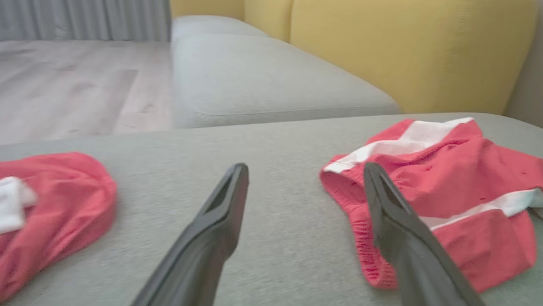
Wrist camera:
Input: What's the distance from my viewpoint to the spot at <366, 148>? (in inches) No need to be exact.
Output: Approx. 12 in
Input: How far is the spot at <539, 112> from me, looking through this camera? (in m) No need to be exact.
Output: Approx. 0.71 m
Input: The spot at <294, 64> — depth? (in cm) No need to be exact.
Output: Approx. 91 cm
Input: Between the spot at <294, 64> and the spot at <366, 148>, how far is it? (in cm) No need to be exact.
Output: Approx. 68 cm
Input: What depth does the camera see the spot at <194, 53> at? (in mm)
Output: Approx. 1026 mm
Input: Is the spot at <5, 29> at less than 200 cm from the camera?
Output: No
